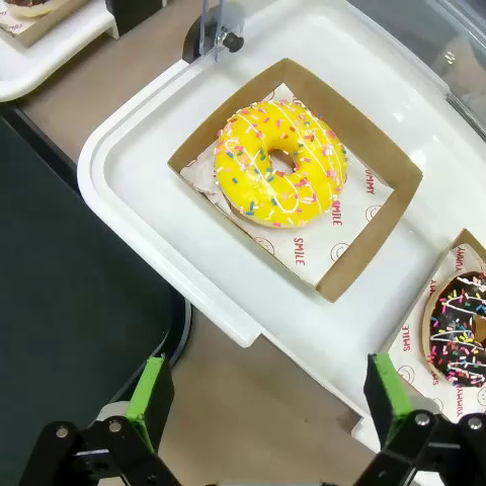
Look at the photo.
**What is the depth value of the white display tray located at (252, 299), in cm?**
25.0 cm

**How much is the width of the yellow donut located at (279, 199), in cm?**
9.1 cm

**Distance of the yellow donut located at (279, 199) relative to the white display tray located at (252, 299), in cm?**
7.0 cm

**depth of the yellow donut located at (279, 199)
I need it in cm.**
23.3 cm

